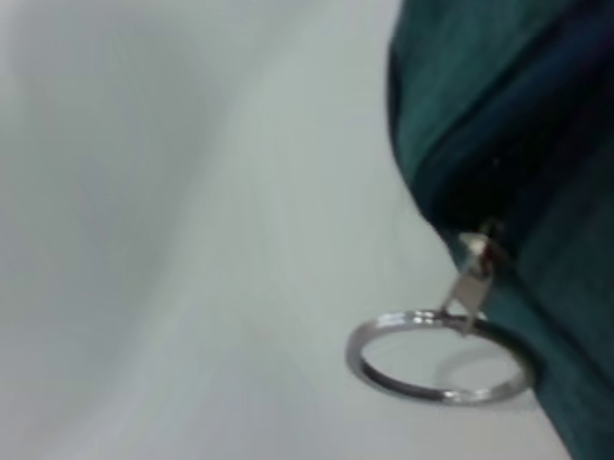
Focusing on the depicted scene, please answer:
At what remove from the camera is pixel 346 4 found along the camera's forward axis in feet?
0.945

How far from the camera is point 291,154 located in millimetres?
273

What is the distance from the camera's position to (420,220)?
26.2 centimetres

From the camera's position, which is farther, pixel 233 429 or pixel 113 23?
pixel 113 23

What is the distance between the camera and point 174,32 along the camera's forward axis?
292 mm

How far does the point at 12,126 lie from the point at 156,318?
6.8 cm

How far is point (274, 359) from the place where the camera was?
9.93 inches

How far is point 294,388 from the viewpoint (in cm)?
24.9

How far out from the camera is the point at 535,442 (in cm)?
23.8

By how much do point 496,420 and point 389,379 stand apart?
24 millimetres

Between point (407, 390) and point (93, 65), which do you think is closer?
point (407, 390)

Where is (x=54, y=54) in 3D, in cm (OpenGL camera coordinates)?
(-6.7, 4.7, -29.4)

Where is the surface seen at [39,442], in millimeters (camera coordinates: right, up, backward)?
(-61, -48, -251)

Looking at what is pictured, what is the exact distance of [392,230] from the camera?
0.261 meters

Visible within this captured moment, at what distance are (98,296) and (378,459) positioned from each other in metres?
0.077

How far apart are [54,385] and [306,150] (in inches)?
3.24

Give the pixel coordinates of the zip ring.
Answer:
(442, 361)
